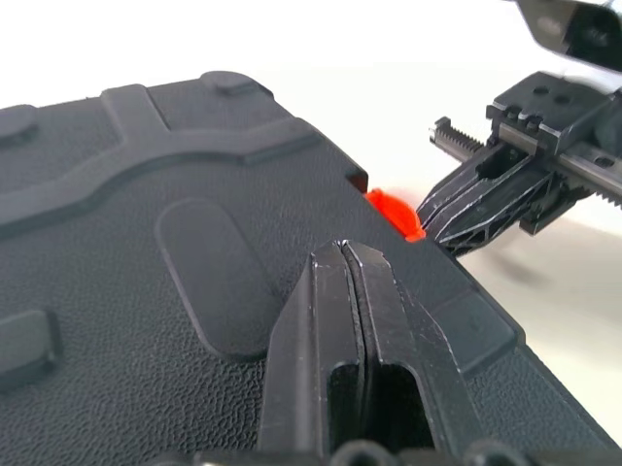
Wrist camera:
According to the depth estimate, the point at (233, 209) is 13 cm from the camera.
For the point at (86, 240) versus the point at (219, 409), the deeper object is the point at (86, 240).
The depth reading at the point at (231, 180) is 14 cm.
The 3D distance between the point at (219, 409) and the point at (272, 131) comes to 11 cm.
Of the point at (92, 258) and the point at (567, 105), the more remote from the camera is the point at (567, 105).
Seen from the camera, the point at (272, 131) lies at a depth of 16 cm.
